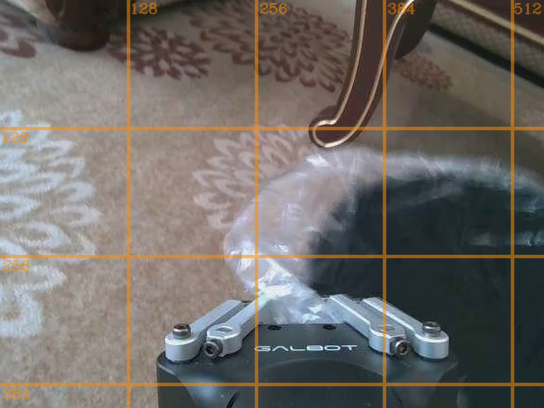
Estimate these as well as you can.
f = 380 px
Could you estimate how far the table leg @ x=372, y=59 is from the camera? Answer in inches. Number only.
23.8
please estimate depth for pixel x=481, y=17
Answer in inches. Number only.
20.1
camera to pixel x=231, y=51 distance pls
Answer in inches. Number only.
35.5
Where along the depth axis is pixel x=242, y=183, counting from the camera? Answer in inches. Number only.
23.4
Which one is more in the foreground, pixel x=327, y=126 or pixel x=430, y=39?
pixel x=327, y=126
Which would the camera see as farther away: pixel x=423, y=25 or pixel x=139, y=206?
pixel x=423, y=25
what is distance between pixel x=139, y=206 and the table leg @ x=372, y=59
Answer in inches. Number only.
16.8
